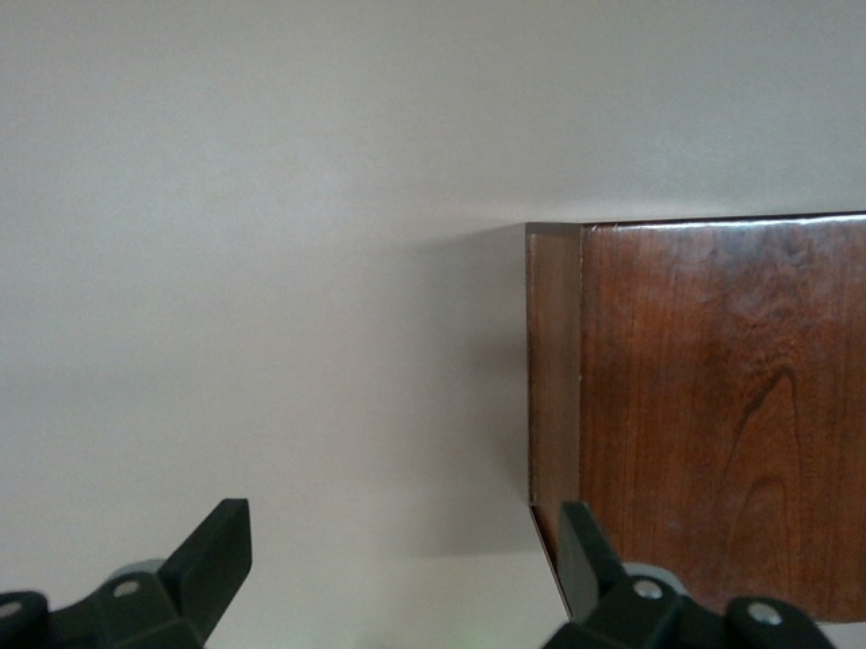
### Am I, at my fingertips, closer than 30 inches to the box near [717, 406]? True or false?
true

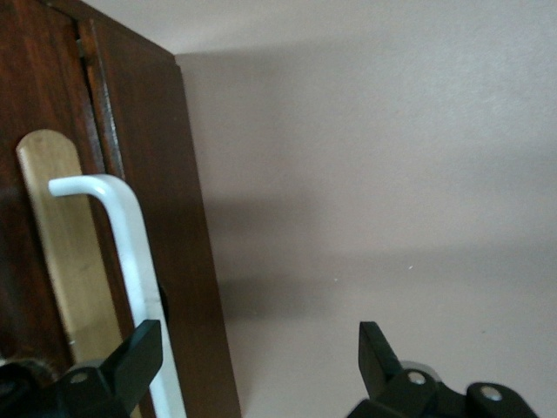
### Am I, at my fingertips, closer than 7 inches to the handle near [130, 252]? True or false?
true

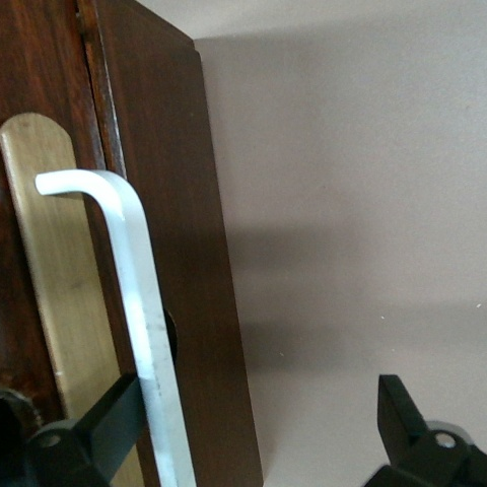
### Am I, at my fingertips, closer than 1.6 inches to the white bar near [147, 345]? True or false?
false

